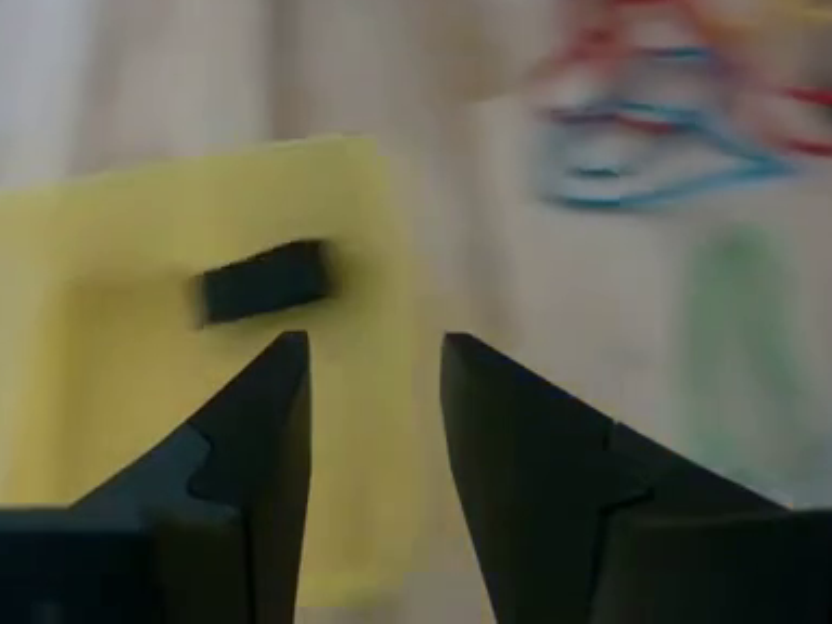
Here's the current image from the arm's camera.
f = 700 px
Operator: What lateral and vertical jog brings the TCP onto the line toward the yellow bin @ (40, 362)?
Robot: 12.4 cm to the left, then 9.2 cm down
Operator: How far away along the pointing direction is the yellow bin from the gripper fingertips?
Robot: 15.9 cm
